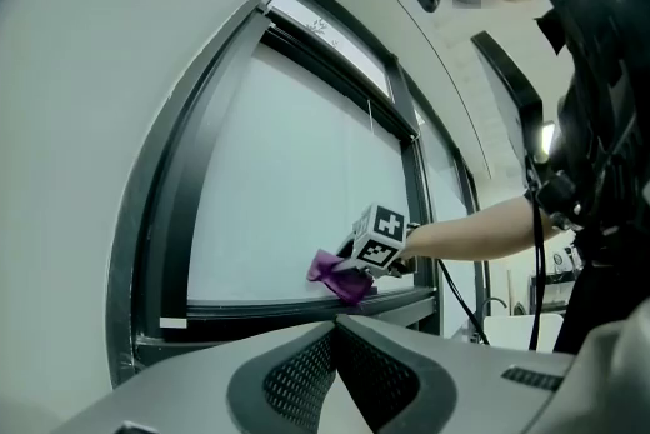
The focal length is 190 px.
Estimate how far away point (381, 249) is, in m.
0.277
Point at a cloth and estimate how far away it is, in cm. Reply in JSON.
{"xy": [338, 275], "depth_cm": 39.3}
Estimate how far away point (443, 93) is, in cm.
142.0
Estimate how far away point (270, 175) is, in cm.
40.4
